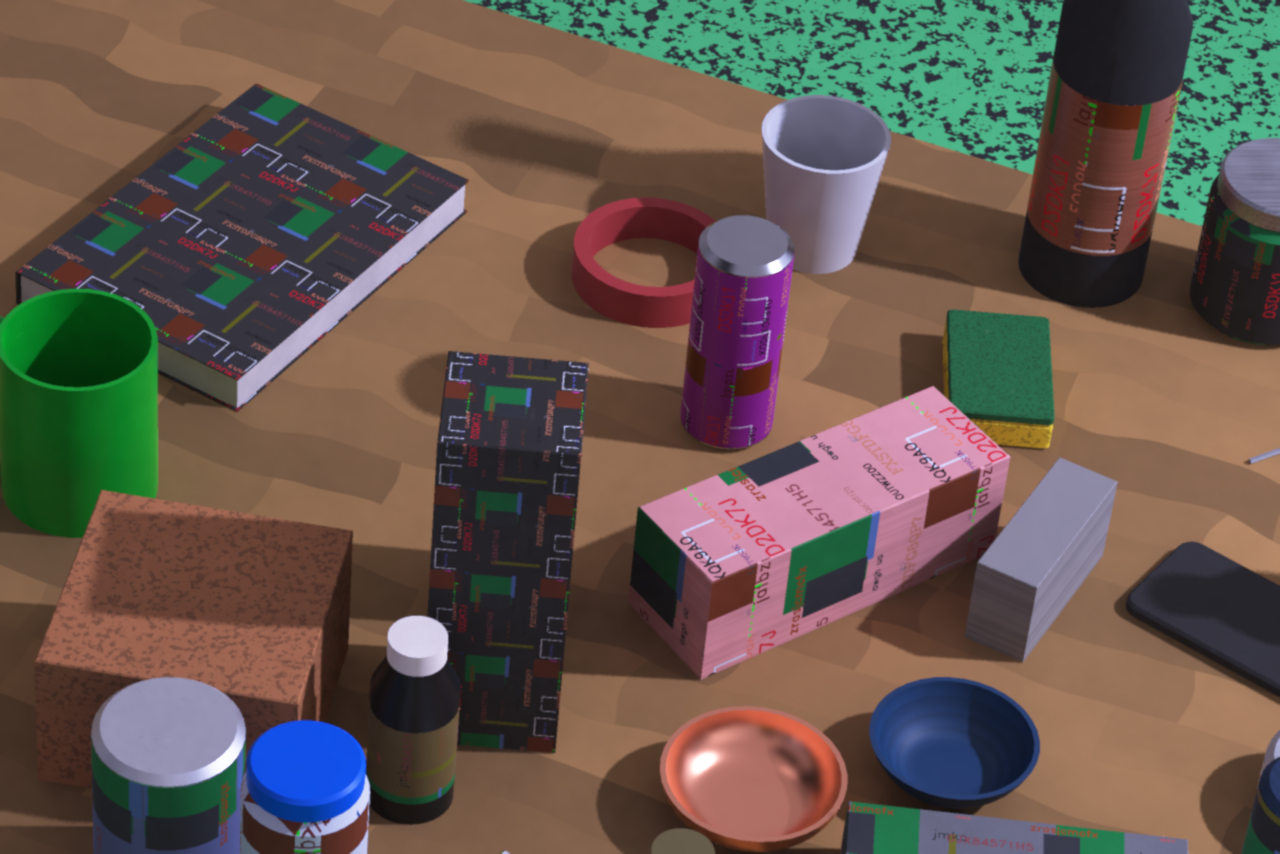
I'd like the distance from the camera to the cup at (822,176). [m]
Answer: 2.39 m
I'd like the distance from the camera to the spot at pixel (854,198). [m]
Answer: 2.41 m
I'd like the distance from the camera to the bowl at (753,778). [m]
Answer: 2.13 m
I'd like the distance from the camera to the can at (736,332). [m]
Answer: 2.27 m
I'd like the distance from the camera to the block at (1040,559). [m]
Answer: 2.19 m
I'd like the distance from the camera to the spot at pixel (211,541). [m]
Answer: 2.11 m
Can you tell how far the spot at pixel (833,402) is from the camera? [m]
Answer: 2.37 m
